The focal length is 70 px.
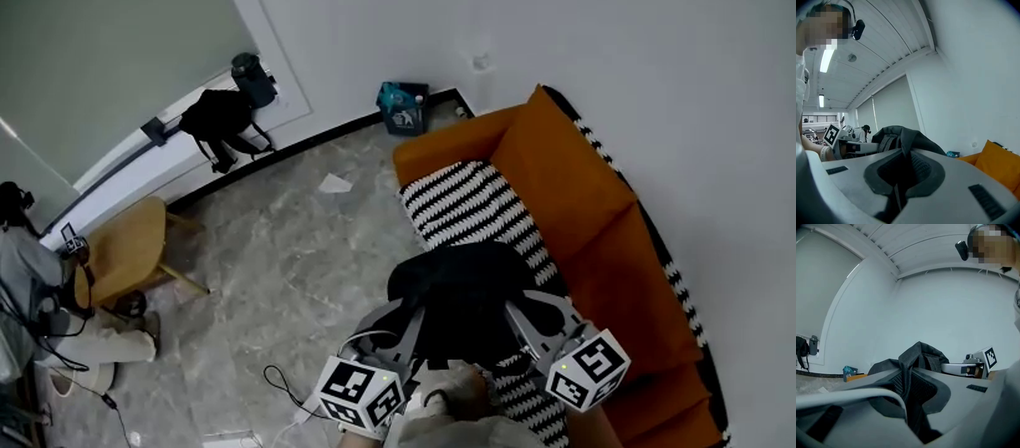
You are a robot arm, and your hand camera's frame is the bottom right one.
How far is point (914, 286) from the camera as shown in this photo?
4.269 feet

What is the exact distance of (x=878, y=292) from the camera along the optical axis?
1219 mm

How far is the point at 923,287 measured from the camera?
1.187m

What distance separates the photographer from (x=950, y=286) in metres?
0.951

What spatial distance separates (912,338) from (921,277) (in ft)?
5.049

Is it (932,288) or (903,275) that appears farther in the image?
(903,275)

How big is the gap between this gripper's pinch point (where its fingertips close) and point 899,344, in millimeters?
998

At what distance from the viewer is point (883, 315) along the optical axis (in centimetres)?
144.3

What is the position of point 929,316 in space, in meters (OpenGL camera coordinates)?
(0.337, 0.314, -0.998)

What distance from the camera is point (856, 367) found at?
107.7 cm

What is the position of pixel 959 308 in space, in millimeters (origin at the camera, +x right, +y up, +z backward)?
(780, 420, -828)

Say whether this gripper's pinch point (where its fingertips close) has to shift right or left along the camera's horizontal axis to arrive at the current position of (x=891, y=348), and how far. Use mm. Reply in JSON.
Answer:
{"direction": "left", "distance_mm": 286}

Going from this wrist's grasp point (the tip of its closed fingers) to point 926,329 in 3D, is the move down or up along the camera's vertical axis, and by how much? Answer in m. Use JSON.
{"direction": "up", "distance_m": 0.140}

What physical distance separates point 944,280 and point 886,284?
130.8 centimetres

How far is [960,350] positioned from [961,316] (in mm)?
484

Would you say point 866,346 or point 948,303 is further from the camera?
point 866,346

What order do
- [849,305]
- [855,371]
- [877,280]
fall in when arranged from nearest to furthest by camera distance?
[849,305] → [855,371] → [877,280]

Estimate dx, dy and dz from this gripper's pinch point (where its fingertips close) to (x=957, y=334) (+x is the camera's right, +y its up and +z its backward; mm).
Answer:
(647, 72, -646)

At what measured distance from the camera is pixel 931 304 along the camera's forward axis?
1029 millimetres

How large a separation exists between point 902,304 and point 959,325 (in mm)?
1101

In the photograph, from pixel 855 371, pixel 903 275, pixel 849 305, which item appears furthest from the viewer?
pixel 903 275

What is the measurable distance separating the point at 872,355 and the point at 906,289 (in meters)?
1.732

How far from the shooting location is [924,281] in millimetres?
1227

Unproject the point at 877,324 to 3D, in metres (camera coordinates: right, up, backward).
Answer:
(-0.682, 0.249, -1.364)

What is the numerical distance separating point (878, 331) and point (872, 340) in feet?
0.818

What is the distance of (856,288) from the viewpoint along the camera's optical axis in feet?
2.717

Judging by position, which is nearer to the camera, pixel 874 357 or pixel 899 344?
pixel 899 344
